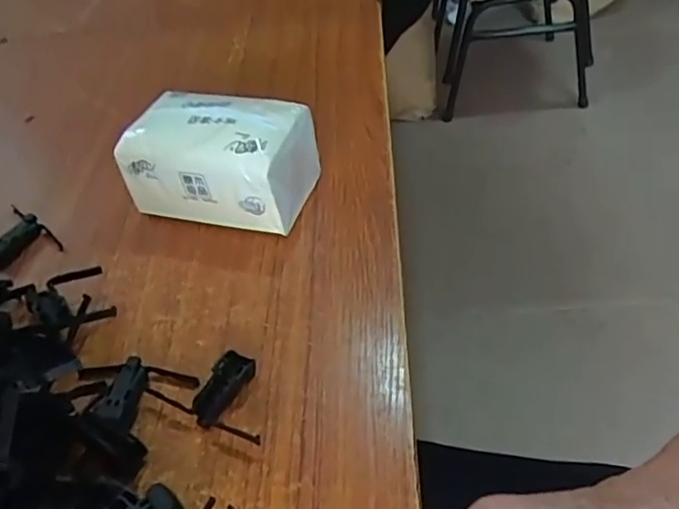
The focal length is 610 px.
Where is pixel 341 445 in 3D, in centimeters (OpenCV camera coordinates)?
(0.1, 10.9, 34.6)

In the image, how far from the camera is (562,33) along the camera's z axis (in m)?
1.392

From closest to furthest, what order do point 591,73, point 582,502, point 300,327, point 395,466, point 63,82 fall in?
point 582,502 → point 395,466 → point 300,327 → point 63,82 → point 591,73

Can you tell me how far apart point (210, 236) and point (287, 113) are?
0.376 feet

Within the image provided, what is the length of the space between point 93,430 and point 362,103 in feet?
1.213

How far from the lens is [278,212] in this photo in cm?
45.1

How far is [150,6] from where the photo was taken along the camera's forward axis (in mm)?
843

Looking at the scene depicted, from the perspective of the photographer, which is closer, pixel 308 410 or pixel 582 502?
pixel 582 502

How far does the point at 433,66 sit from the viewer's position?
5.201ft

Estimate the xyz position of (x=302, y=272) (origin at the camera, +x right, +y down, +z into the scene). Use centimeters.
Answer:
(-2.7, 1.3, 44.0)

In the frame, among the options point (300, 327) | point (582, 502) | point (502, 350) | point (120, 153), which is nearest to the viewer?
point (582, 502)

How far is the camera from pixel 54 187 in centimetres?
55.0

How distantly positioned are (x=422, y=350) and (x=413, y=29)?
800 millimetres

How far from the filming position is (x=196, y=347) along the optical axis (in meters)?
0.405

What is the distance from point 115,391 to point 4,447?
0.287 ft

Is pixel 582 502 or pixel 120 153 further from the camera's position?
pixel 120 153

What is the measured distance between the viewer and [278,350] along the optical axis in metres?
0.397

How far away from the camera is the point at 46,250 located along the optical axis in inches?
19.45

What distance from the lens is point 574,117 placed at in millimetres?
1512

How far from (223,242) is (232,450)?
17.7 cm

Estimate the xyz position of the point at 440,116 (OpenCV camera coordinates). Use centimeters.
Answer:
(25.9, -35.3, 154.8)

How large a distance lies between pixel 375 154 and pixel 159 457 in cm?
30.0

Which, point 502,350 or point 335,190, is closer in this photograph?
point 335,190
